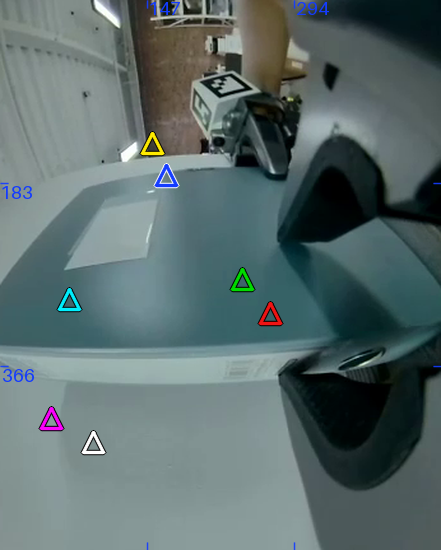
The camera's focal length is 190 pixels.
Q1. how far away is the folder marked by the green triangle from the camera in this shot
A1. approximately 7.5 cm

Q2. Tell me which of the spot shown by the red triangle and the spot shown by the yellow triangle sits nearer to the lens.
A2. the spot shown by the red triangle

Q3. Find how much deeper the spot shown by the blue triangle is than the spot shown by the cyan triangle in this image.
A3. approximately 9.9 cm

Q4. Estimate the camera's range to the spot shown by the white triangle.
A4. approximately 11.1 cm

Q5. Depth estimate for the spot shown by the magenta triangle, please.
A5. approximately 11.4 cm

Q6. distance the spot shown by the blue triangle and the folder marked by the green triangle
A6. approximately 14.0 cm

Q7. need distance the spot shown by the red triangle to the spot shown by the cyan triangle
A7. approximately 7.9 cm

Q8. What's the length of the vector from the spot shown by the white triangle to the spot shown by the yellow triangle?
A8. approximately 607.1 cm

